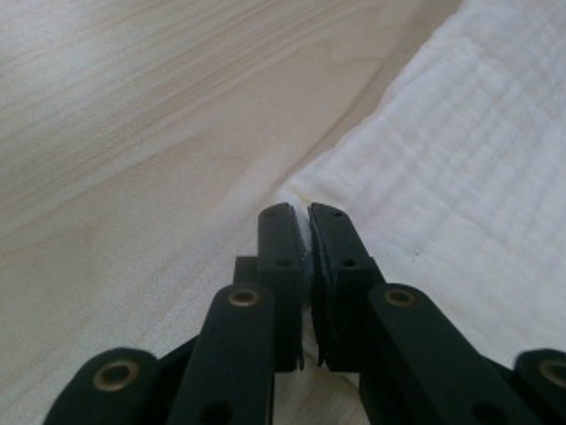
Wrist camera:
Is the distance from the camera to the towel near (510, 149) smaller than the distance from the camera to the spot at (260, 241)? No
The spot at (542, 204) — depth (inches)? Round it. 5 inches
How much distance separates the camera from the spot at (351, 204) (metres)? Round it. 0.11 metres
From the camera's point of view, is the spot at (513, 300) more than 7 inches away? No
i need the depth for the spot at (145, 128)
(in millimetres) 130 millimetres
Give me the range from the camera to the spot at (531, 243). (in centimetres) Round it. 12 centimetres
